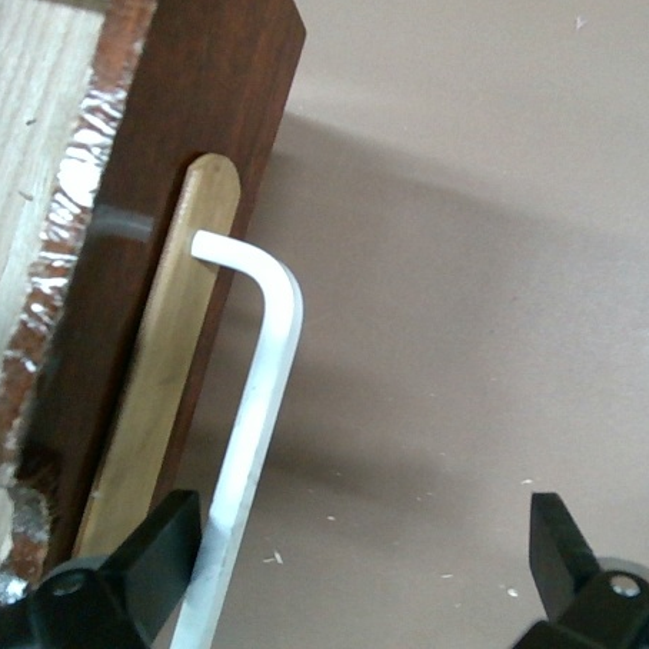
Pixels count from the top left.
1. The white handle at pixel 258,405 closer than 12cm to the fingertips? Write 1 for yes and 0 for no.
1
